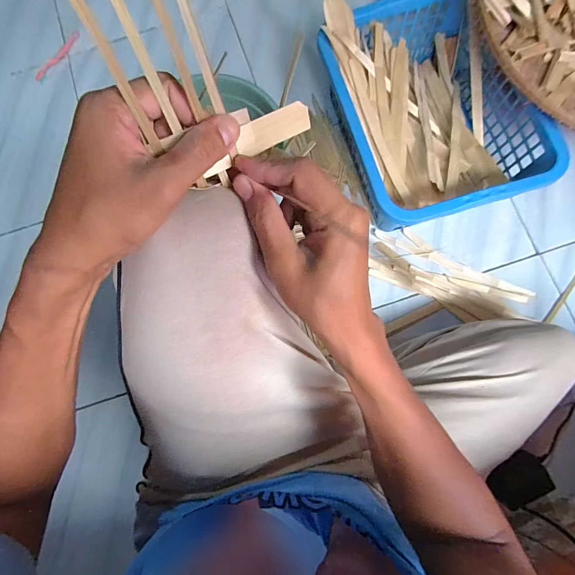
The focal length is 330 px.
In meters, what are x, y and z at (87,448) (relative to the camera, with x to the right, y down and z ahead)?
(-0.382, 0.305, 0.629)

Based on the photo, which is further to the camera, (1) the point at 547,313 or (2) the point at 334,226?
(1) the point at 547,313

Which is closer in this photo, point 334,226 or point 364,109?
point 334,226

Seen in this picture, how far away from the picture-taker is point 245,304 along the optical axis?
0.815 ft

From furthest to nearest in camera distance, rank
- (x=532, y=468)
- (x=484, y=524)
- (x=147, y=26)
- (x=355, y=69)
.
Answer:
(x=147, y=26) > (x=355, y=69) > (x=532, y=468) > (x=484, y=524)

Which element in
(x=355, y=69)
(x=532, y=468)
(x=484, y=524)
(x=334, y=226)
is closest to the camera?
(x=334, y=226)

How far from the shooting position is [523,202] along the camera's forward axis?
0.674 metres

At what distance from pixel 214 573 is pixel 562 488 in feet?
2.206

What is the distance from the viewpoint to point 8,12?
30.66 inches

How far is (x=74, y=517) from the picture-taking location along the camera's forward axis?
61.0cm

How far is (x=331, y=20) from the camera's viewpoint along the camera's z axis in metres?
0.586

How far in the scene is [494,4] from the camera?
21.65 inches

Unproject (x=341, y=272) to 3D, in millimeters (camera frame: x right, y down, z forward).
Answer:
(34, -10, 214)

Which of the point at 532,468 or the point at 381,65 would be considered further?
the point at 381,65

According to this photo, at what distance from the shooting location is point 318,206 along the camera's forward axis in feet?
0.670

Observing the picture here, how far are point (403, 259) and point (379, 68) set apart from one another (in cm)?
35.3

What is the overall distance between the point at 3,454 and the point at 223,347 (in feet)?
0.580

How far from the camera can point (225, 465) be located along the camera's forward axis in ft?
1.110

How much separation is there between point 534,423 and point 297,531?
1.292ft

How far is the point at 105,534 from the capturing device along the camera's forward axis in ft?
1.986

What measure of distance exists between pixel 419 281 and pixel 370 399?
17.33 inches

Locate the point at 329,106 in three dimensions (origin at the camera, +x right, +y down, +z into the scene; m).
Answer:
(0.089, -0.391, 0.724)

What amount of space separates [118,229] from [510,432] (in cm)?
56.1
